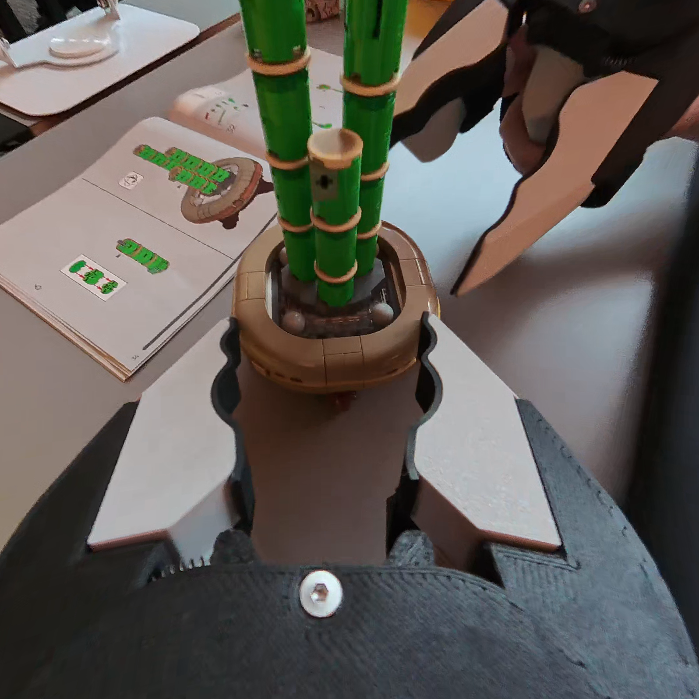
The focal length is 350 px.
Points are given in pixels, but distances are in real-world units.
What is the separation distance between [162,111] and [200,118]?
53 millimetres

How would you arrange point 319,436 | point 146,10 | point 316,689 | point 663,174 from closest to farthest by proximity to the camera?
point 316,689
point 319,436
point 663,174
point 146,10

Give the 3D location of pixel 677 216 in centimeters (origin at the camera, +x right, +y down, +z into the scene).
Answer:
(23.7, -9.7, 26.9)

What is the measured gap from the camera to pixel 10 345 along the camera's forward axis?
0.658ft

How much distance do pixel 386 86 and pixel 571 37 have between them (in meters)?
0.119

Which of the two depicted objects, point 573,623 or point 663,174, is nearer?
point 573,623

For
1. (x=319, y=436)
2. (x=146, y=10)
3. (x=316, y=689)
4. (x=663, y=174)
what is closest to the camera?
(x=316, y=689)

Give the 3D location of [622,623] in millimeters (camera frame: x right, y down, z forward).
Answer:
(38, 39, 53)

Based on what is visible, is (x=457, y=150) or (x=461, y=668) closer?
(x=461, y=668)

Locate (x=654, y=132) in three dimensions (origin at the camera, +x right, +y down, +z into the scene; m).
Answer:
(0.112, -0.080, 0.137)

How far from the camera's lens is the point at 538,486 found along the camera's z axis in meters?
0.071

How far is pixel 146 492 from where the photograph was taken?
66mm

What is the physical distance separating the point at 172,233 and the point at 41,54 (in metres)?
0.330

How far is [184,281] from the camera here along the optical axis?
0.227 m

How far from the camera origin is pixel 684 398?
0.593 ft

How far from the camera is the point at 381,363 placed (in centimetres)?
14.6

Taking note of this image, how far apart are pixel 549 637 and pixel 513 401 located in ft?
0.172

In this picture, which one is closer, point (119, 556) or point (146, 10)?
point (119, 556)

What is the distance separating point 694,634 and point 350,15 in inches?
8.67

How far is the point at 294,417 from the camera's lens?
0.612 ft

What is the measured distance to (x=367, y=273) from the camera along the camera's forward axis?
0.541ft

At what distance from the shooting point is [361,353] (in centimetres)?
14.4
